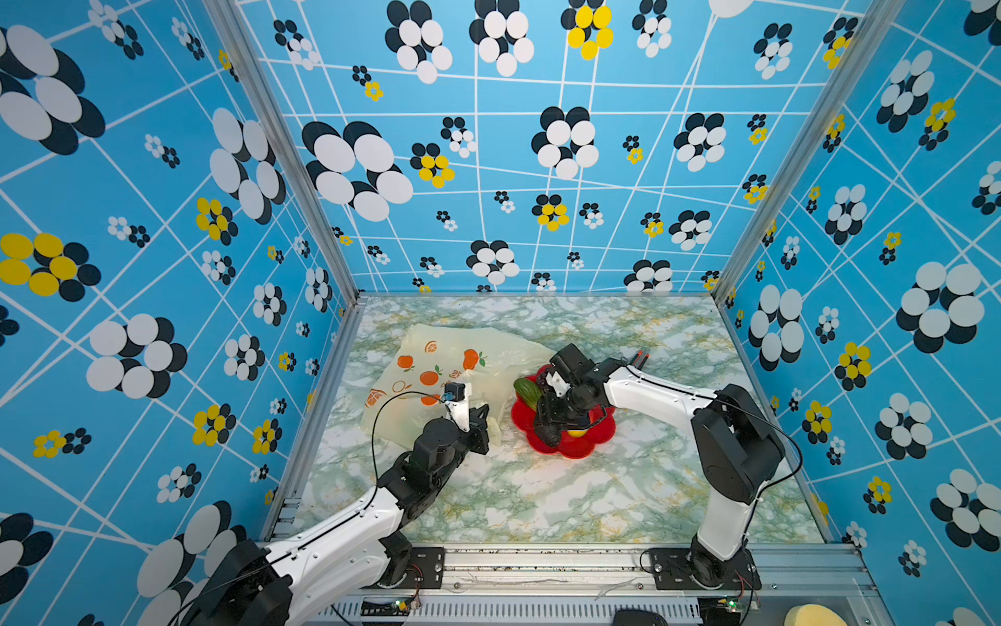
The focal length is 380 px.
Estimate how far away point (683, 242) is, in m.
1.125
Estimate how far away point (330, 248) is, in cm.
109.8
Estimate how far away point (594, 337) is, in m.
1.124
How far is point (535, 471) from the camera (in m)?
0.881
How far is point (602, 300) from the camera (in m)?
1.219
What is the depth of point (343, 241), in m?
1.116
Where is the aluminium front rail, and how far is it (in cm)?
(447, 575), 75.2 cm
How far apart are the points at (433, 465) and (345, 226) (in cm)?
75.9
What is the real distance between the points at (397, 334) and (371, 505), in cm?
63.8
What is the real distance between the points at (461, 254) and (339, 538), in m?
0.831
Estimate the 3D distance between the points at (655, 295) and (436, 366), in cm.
75.1
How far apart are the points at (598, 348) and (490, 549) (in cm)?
58.1
